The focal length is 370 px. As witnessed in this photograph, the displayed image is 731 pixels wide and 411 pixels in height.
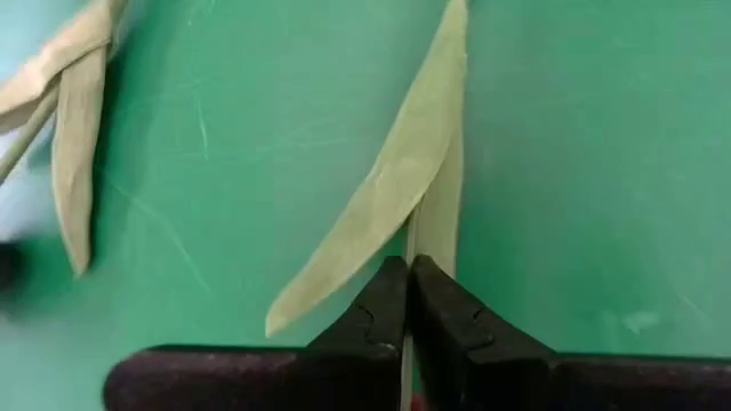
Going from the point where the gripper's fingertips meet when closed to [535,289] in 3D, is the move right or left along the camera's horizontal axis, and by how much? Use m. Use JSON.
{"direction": "right", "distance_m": 0.042}

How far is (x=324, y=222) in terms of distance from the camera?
0.13 metres

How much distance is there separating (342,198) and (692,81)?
11.1 centimetres

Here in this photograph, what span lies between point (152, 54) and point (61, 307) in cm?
10.7

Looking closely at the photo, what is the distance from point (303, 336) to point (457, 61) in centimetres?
10.4

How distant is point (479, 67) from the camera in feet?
0.38

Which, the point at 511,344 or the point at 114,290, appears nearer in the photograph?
the point at 511,344

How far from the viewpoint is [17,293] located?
15.1 centimetres

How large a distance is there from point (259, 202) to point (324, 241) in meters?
0.03

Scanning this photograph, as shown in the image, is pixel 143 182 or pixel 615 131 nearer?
pixel 615 131

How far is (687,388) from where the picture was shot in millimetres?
35

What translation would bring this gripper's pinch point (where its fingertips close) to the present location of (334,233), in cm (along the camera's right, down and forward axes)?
(-2.2, -1.1, 1.4)

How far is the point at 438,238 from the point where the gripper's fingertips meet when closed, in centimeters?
1.6

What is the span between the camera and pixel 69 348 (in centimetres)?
14.7

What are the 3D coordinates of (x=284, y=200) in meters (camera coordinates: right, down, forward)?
(-0.029, -0.003, 0.130)

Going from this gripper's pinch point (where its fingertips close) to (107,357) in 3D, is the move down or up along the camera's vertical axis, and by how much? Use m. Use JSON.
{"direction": "down", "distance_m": 0.039}

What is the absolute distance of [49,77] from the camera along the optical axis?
0.437ft

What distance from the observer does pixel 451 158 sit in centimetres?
11.6

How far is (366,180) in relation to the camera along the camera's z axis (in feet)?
0.40

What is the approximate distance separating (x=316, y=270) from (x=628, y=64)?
11.5cm

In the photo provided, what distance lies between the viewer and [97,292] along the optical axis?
0.14 metres

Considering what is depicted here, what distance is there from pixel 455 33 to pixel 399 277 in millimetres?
81

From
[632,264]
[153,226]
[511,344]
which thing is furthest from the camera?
[153,226]

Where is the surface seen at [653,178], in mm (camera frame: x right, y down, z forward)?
(85, -9, 109)

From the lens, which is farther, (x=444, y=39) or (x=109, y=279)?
(x=109, y=279)

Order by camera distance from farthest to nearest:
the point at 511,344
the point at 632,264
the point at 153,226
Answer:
the point at 153,226 → the point at 632,264 → the point at 511,344

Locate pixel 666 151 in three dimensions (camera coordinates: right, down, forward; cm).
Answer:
(8.8, -1.7, 10.8)
